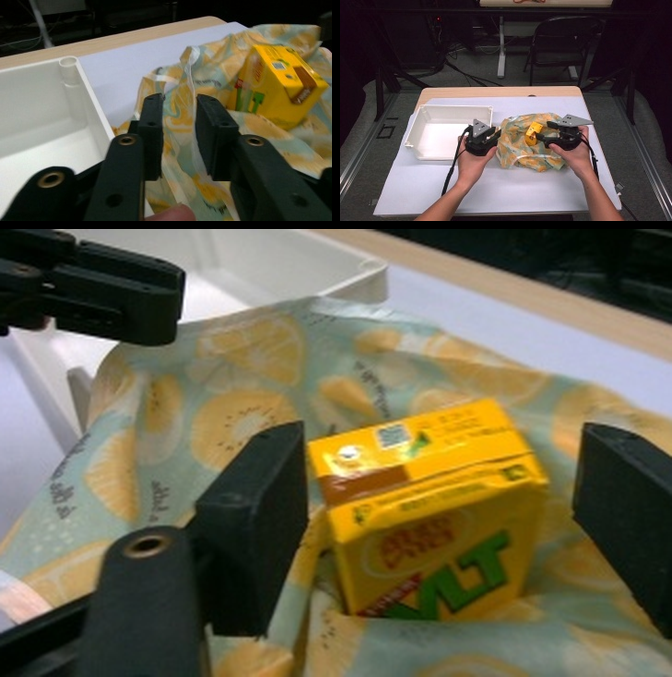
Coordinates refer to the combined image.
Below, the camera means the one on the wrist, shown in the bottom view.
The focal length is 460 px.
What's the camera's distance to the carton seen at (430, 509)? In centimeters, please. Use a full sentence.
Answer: The carton seen at (430, 509) sits 12.7 cm from the camera.
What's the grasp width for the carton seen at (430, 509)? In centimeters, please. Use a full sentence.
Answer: Edge to edge, the carton seen at (430, 509) spans 6.4 cm.
